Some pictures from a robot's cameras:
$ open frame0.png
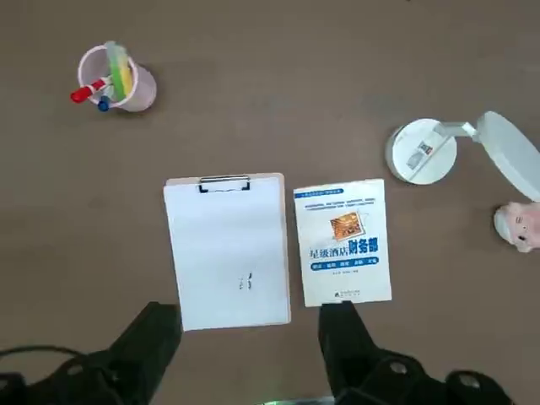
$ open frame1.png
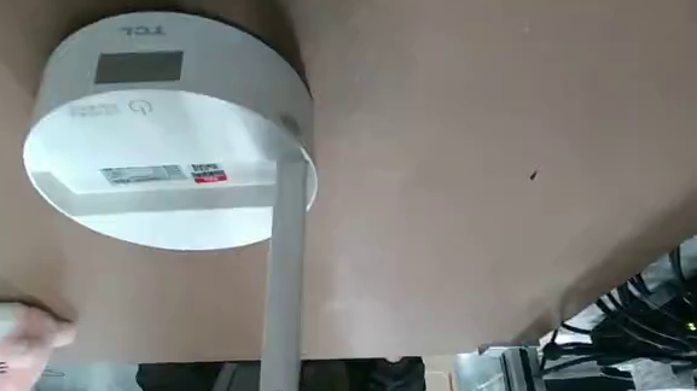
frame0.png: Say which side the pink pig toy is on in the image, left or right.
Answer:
right
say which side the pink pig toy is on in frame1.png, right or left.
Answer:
left
